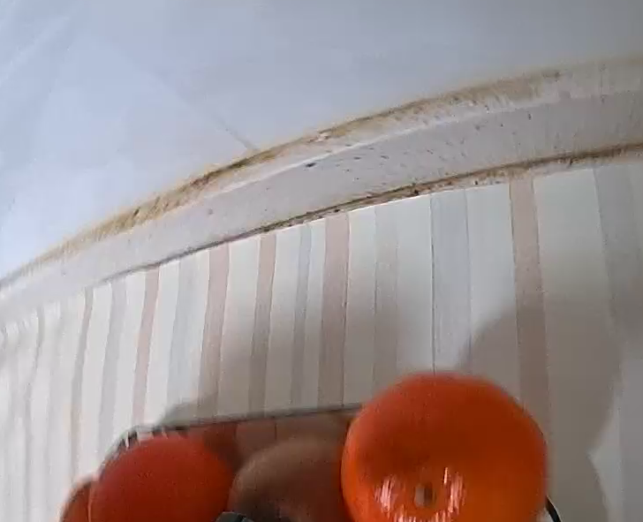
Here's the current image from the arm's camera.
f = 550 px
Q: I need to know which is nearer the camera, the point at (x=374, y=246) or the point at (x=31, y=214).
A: the point at (x=374, y=246)
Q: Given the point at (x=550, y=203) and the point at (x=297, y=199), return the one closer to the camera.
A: the point at (x=550, y=203)
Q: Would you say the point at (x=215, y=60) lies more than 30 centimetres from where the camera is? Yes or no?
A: no
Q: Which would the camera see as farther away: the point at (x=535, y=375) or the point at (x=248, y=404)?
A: the point at (x=248, y=404)
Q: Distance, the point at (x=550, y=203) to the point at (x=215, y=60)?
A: 15.5 centimetres
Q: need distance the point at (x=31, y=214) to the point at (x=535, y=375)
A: 31.1 centimetres
